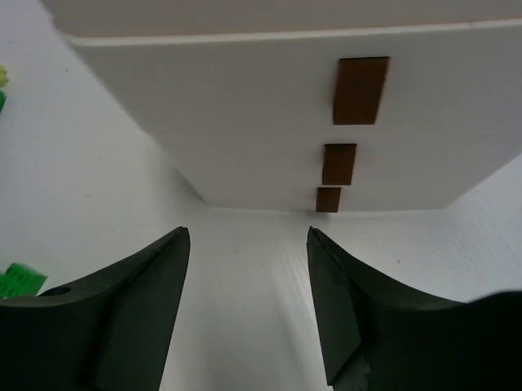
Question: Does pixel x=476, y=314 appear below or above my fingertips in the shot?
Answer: Below.

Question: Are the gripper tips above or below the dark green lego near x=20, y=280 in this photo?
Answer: Above.

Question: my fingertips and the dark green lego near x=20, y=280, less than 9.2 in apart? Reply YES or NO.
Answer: NO.

